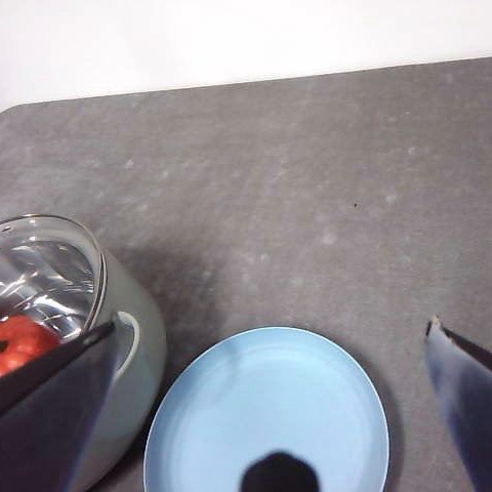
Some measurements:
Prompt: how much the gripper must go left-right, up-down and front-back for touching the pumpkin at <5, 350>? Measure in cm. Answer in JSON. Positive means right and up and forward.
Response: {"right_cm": -22.2, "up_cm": -15.0, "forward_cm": 21.4}

